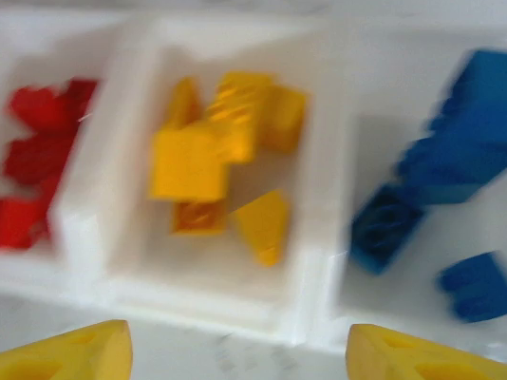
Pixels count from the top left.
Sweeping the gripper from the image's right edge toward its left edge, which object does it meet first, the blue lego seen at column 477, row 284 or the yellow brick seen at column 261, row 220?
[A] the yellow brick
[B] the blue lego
B
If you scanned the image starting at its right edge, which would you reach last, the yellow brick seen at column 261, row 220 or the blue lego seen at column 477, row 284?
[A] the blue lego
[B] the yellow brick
B
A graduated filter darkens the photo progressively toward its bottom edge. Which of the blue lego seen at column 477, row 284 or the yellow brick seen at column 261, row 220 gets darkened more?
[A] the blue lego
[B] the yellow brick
A
